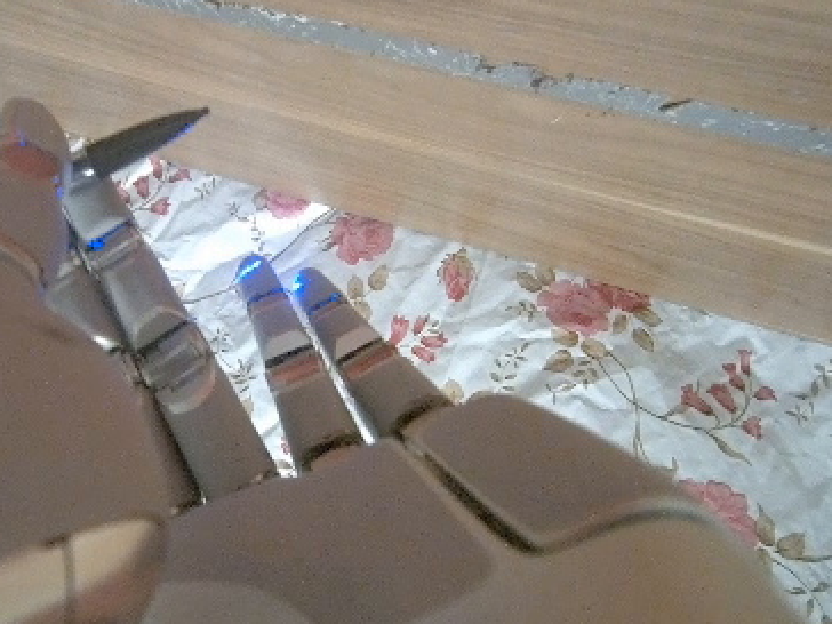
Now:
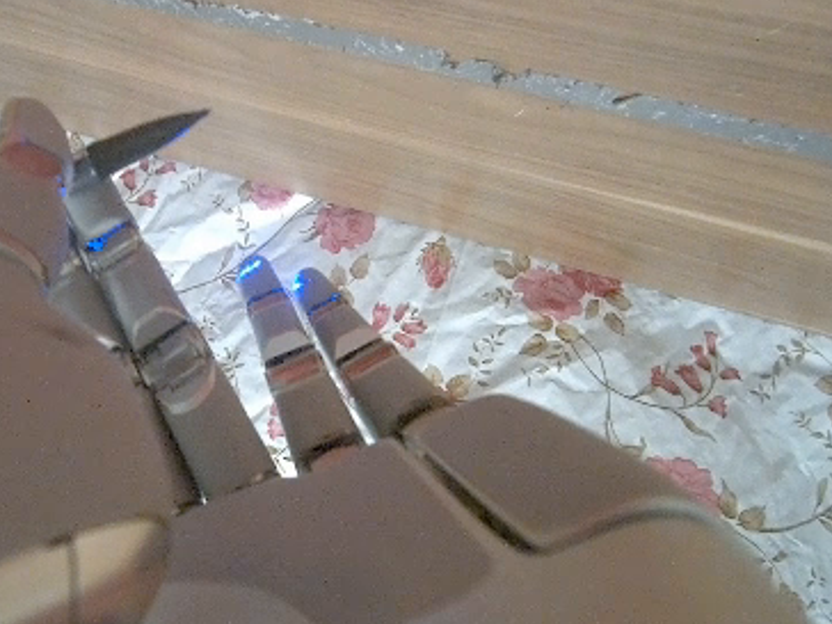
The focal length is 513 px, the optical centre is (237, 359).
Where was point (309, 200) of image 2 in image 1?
[326, 209]
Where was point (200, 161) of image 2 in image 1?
[214, 168]
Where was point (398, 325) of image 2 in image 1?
[417, 339]
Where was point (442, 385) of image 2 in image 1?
[463, 401]
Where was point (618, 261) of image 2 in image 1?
[647, 275]
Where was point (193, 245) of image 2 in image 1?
[206, 254]
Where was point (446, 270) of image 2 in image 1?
[467, 282]
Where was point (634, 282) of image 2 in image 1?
[663, 297]
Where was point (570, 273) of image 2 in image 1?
[596, 286]
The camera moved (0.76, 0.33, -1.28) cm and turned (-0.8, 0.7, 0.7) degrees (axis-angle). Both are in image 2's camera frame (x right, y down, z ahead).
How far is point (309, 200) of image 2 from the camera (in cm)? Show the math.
Same point in image 1: (326, 209)
Lens distortion: small, but non-square pixels can throw off triangulation
Estimated depth: about 53.6 cm
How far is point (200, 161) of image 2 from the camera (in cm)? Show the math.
Same point in image 1: (214, 168)
Lens distortion: small, but non-square pixels can throw off triangulation
Estimated depth: about 53.1 cm
